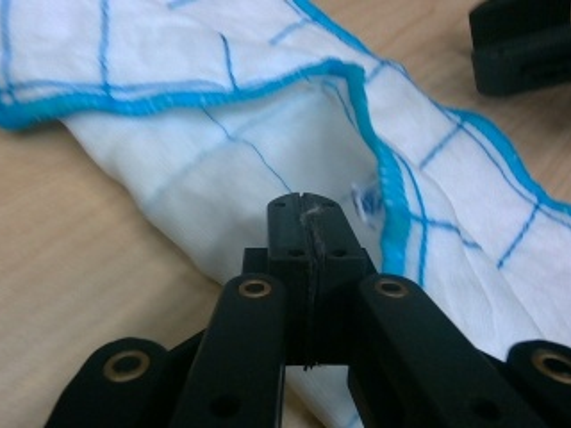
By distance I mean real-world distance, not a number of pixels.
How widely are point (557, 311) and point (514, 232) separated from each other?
0.032m

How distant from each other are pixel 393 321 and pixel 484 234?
0.112 meters

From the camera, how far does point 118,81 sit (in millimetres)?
142

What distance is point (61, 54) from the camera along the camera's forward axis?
143mm

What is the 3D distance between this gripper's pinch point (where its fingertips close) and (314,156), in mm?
32

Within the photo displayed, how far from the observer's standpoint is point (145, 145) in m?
0.133

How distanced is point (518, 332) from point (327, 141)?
0.260 feet

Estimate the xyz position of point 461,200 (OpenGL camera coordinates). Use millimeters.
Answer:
(72, 5, -163)

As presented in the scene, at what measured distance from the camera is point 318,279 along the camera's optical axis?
0.257ft

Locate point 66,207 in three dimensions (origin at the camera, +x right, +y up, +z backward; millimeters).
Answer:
(-75, 2, -129)

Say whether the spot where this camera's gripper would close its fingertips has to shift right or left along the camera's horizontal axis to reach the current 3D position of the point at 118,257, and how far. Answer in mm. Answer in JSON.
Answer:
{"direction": "left", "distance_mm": 58}

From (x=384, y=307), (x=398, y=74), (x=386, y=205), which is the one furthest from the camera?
(x=398, y=74)

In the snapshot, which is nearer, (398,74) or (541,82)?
(541,82)

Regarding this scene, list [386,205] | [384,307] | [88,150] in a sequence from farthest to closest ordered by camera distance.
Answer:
[88,150] > [386,205] > [384,307]

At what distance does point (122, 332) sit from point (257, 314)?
6.9 centimetres

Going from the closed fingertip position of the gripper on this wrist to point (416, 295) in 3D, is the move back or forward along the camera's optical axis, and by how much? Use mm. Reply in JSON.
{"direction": "back", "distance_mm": 42}

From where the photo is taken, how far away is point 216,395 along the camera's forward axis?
0.048 meters

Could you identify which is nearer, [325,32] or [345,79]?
[345,79]

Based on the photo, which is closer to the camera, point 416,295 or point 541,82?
point 416,295

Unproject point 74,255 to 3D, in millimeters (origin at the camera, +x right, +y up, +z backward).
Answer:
(-69, -14, -122)

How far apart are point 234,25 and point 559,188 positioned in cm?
16.8

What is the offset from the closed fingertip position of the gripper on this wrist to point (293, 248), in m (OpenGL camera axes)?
(-0.002, 0.000, 0.033)

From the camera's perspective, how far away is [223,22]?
190 millimetres

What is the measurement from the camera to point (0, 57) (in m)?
0.136

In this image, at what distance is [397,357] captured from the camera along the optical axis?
57 millimetres

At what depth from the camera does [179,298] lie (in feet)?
0.399
